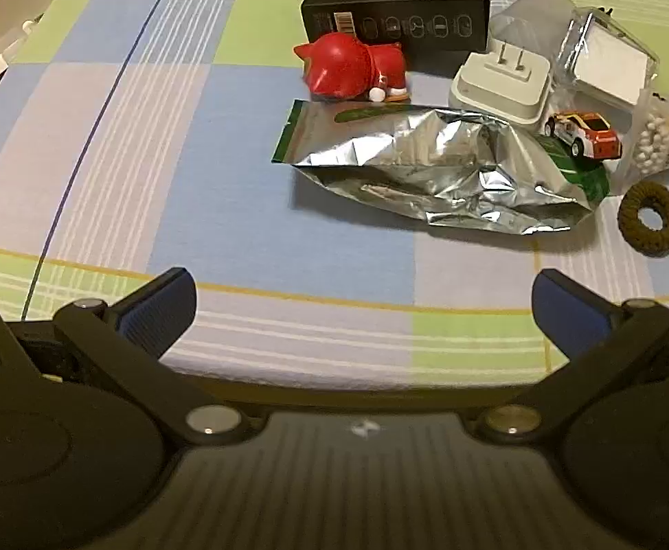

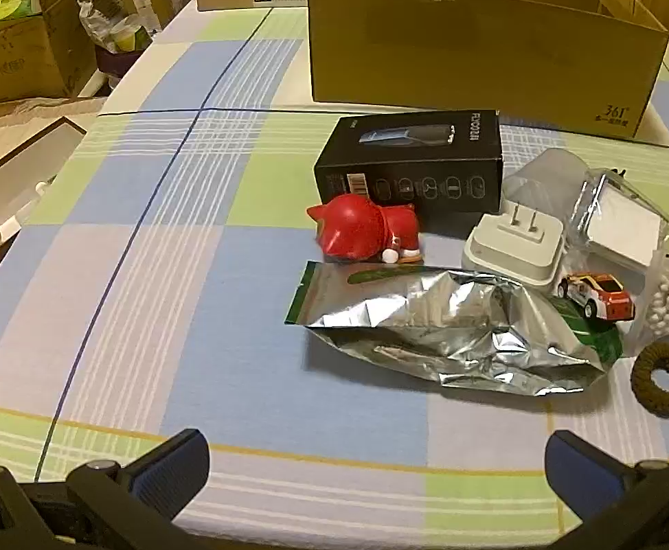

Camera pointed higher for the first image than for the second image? no
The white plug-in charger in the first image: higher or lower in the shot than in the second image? higher
